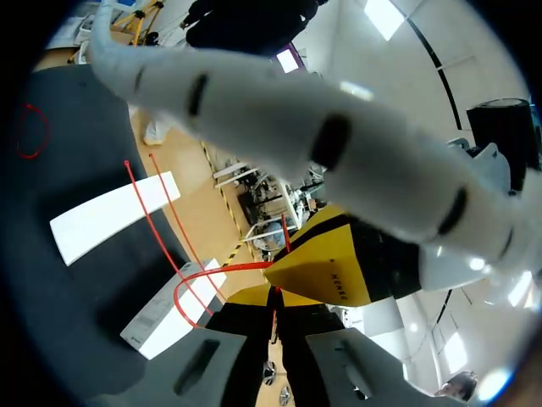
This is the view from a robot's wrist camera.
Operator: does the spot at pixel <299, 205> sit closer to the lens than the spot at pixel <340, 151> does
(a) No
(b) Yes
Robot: (a) No
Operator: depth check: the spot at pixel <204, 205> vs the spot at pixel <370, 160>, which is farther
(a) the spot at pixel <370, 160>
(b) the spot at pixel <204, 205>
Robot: (b) the spot at pixel <204, 205>
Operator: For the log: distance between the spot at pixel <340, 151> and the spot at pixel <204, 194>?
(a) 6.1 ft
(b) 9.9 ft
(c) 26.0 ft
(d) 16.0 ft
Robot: (a) 6.1 ft
